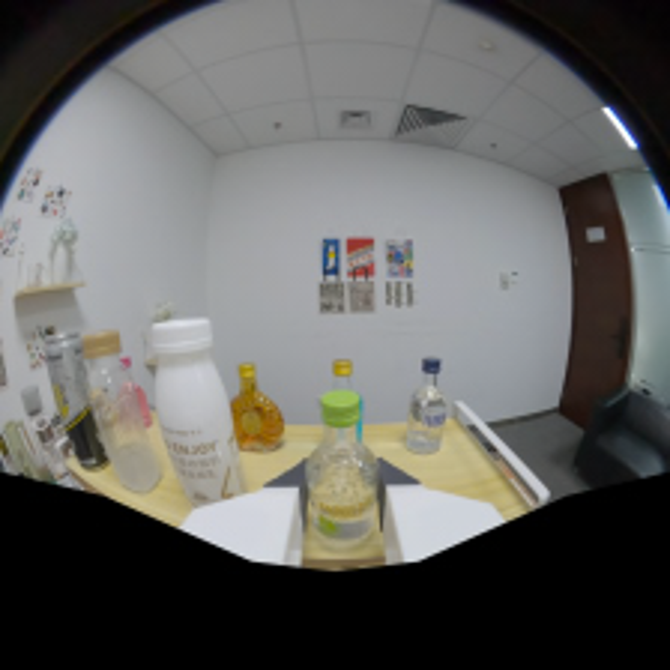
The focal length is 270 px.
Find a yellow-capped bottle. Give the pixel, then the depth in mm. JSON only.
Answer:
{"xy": [345, 372], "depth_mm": 238}

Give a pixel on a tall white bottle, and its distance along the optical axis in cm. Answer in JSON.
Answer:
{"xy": [195, 408], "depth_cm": 13.0}

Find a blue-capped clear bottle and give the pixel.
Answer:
(426,408)

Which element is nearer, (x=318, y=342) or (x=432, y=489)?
(x=432, y=489)

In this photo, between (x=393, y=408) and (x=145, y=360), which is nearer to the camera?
(x=145, y=360)

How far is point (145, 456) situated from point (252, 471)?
10.5 centimetres

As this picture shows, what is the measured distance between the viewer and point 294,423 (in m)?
2.08

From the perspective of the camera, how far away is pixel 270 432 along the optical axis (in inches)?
9.84

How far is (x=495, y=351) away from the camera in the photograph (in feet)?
6.42

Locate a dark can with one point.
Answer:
(67,402)

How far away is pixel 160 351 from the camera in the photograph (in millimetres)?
125

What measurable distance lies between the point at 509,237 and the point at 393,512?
8.169ft

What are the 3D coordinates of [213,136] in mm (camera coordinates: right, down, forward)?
(-958, -1590, 1410)

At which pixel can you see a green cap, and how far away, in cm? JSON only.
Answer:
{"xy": [339, 411], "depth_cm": 10.9}

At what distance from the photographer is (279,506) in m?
0.08

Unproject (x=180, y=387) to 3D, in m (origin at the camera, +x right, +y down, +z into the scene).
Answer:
(-0.087, 0.029, 0.128)

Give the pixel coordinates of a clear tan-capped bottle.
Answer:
(118,432)

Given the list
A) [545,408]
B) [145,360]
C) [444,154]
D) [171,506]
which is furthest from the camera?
[545,408]

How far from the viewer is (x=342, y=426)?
4.40 inches

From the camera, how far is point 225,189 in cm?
179.1

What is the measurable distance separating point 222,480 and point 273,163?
226.3cm

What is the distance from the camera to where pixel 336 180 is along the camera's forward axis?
1780 mm

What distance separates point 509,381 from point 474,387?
413 mm
